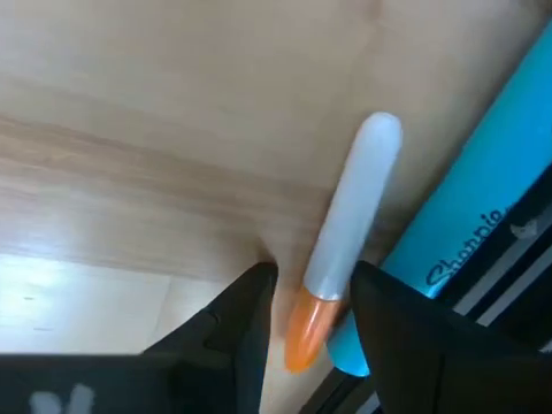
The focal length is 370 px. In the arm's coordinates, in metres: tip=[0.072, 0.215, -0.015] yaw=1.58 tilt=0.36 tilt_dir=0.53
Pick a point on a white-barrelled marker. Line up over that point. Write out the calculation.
White-barrelled marker: at (347, 235)
Where the gripper would land: (310, 272)
Gap right in the picture ≈ 0.006 m
Gap up in the picture ≈ 0.019 m
Picture right, in the arm's axes = (cos(yaw), sin(yaw)) = (cos(1.58), sin(1.58)) = (-0.009, 1.000)
Picture up, in the arm's axes = (-sin(yaw), cos(yaw)) = (-1.000, -0.009)
Move = gap right · picture right + gap up · picture up = 0.006 · (-0.009, 1.000) + 0.019 · (-1.000, -0.009) = (-0.019, 0.006) m
Goal = tip + move = (0.072, 0.215) + (-0.019, 0.006) = (0.053, 0.221) m
Length of the move = √((-0.019)² + 0.006²) = 0.01992 m
Lined up already (within 0.02 m)? 0.01992 < 0.02, so yes
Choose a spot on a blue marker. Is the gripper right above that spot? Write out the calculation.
Blue marker: at (480, 197)
Where the gripper would land: (310, 272)
Gap right in the picture ≈ 0.034 m
Gap up in the picture ≈ 0.032 m
Picture right, in the arm's axes = (cos(yaw), sin(yaw)) = (cos(1.58), sin(1.58)) = (-0.009, 1.000)
Picture up, in the arm's axes = (-sin(yaw), cos(yaw)) = (-1.000, -0.009)
Move = gap right · picture right + gap up · picture up = 0.034 · (-0.009, 1.000) + 0.032 · (-1.000, -0.009) = (-0.032, 0.034) m
Goal = tip + move = (0.072, 0.215) + (-0.032, 0.034) = (0.040, 0.249) m
Length of the move = √((-0.032)² + 0.034²) = 0.047 m
Lined up (within 0.02 m)? 0.047 ≥ 0.02, so no
